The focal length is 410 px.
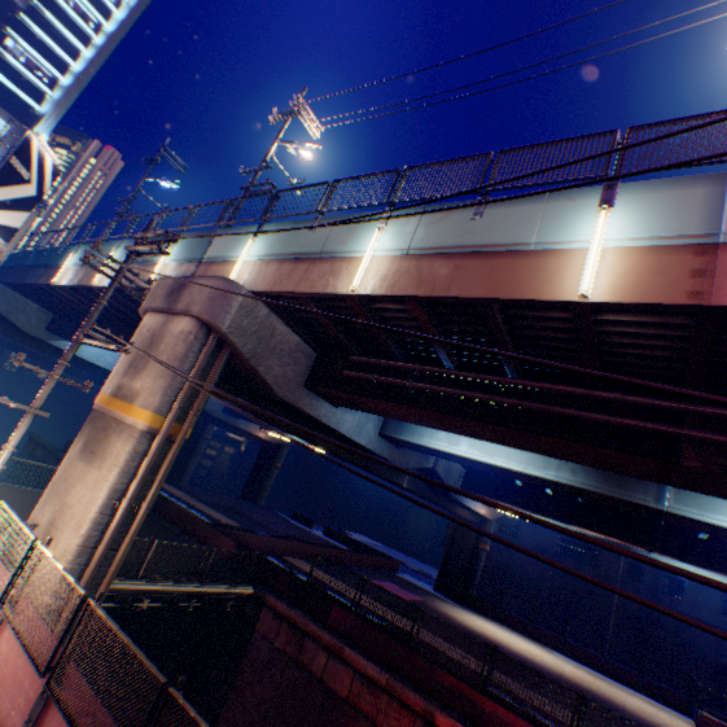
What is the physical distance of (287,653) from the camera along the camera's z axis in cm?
1560

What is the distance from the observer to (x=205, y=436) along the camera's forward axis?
58.9m

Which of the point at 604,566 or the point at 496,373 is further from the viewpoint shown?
the point at 604,566

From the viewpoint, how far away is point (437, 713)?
1221 centimetres

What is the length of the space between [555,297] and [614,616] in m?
41.9

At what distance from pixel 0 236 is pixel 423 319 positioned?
1965 cm

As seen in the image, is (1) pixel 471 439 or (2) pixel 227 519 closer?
(1) pixel 471 439

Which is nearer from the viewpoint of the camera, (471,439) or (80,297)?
(471,439)

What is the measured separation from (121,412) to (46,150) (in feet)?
49.0

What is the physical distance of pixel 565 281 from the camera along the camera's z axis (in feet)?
23.9

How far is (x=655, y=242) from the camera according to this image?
267 inches

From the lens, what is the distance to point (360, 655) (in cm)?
1404

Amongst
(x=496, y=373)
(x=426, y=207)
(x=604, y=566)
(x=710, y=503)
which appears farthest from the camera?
(x=604, y=566)

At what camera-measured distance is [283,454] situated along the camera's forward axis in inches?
1992

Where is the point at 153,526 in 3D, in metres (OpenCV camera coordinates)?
(-10.20, 7.93, 20.31)

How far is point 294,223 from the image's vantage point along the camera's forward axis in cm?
1271

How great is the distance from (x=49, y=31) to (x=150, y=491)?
50.1m

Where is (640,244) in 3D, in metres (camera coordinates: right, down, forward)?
(4.66, -2.00, 6.89)

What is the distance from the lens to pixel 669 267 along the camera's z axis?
649cm

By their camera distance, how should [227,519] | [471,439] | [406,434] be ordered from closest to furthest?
[471,439] → [406,434] → [227,519]

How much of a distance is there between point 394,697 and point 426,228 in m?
14.2

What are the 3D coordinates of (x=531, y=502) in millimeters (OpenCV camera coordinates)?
(9945, 8182, 24225)

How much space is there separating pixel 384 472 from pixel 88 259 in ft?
52.8
